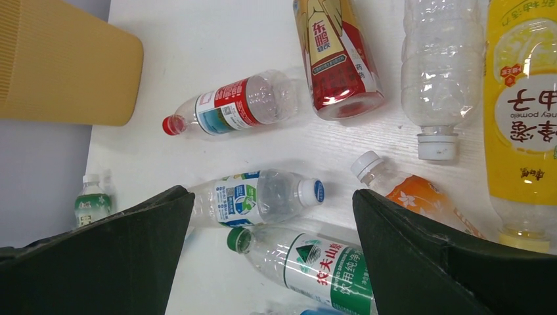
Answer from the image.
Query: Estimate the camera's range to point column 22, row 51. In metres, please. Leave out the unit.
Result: 0.413
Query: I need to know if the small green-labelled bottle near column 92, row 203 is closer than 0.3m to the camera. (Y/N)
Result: N
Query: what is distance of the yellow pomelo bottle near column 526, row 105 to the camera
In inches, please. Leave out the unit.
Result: 7.7
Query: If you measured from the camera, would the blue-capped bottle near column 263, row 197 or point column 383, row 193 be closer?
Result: point column 383, row 193
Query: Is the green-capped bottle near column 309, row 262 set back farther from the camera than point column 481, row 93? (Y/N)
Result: Y
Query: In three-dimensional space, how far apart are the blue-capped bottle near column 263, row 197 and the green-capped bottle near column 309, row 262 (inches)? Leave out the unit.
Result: 3.3
